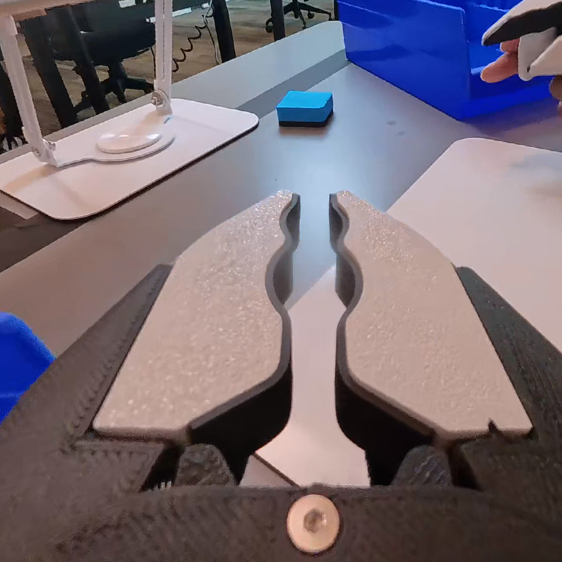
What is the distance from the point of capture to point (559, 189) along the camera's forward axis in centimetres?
29.1

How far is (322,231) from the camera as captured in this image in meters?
0.295

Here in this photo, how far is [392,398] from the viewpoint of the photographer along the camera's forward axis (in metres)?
0.070

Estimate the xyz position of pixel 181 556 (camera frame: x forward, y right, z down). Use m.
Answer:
(0.053, -0.010, 0.029)

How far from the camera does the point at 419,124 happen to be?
39.9 centimetres

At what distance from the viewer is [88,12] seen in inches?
60.61

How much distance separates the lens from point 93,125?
19.38 inches

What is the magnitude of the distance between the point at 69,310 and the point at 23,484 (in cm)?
22.5

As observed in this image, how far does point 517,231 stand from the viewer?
26.6 cm

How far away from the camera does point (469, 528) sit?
0.052 m

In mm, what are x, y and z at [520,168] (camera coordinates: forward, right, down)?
(317, 189, -91)

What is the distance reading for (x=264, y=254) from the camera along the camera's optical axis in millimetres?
100

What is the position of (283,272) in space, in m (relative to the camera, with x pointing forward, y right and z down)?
(0.103, 0.001, -0.003)
